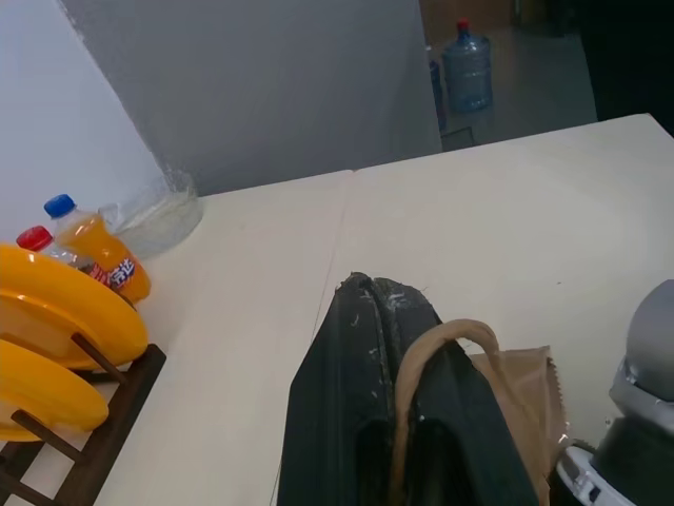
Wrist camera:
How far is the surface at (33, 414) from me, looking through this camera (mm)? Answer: 309 mm
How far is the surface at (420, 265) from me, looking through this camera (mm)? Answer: 437 mm
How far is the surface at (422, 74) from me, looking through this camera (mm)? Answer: 769 mm
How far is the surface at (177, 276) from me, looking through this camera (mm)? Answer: 564 mm
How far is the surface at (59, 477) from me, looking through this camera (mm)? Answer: 362 mm
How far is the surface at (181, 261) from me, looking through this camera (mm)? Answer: 592 mm
